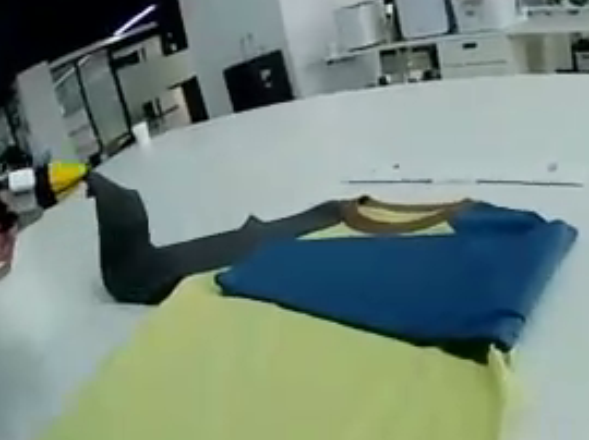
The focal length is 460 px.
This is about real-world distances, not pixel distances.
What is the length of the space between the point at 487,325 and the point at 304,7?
2885 millimetres

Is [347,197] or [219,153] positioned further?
[219,153]

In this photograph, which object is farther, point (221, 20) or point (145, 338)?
point (221, 20)

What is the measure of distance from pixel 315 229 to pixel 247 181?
288 mm

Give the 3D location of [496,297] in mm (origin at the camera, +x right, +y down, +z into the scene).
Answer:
(132, 51, 278)

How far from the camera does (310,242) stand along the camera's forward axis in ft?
1.482

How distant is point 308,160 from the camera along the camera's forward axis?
2.425 feet

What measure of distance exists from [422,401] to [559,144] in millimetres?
423

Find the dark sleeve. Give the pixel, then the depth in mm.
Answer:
(129, 251), 527 mm

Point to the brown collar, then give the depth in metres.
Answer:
(387,218), 0.448 metres

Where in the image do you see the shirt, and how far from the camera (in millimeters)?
[304, 404], 270 millimeters

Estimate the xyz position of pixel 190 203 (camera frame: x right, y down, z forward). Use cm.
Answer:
(-17.5, -2.9, 75.5)

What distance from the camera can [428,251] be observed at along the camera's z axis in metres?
0.366

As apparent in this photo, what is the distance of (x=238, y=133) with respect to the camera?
3.889ft

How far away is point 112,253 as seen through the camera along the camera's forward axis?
1.701 feet

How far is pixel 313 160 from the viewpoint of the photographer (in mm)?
733

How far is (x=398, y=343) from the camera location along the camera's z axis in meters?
0.287

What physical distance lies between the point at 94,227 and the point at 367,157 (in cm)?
57.9

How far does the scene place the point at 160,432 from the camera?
0.962 feet

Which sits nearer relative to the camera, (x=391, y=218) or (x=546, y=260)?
(x=546, y=260)
